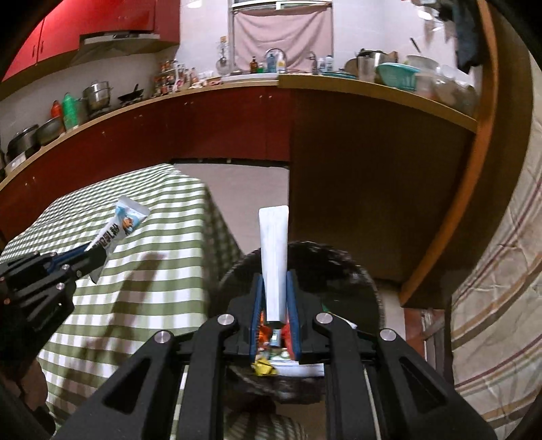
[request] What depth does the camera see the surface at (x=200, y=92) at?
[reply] The z-distance from the camera to the surface at (x=200, y=92) is 56.9 inches.
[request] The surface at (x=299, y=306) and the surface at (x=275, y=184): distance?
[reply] As the crow flies, the surface at (x=299, y=306) to the surface at (x=275, y=184) is 61.5 inches.
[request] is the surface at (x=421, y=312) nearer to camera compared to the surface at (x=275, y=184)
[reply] yep
